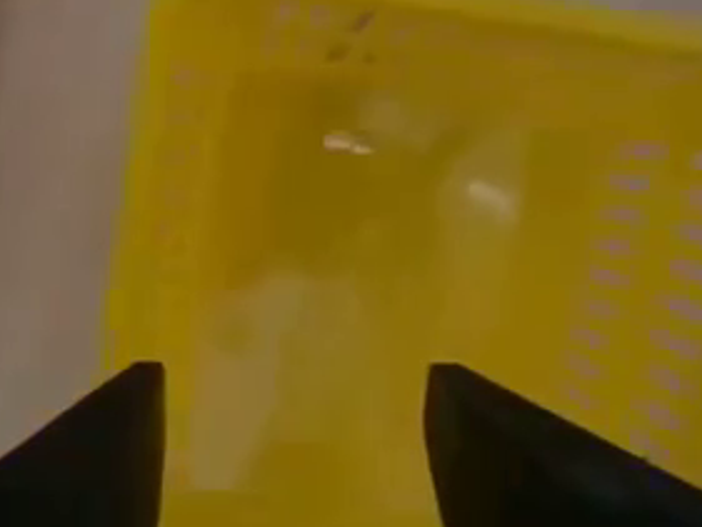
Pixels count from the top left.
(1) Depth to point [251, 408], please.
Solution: 7.4 inches
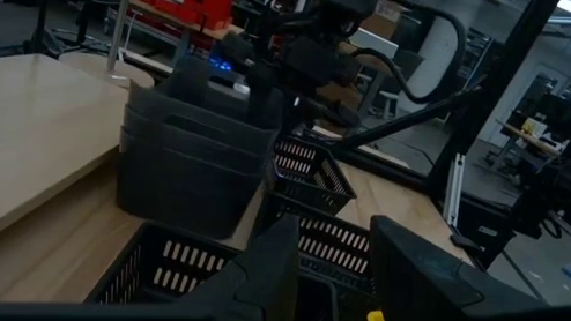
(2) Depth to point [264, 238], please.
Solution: 3.4 inches
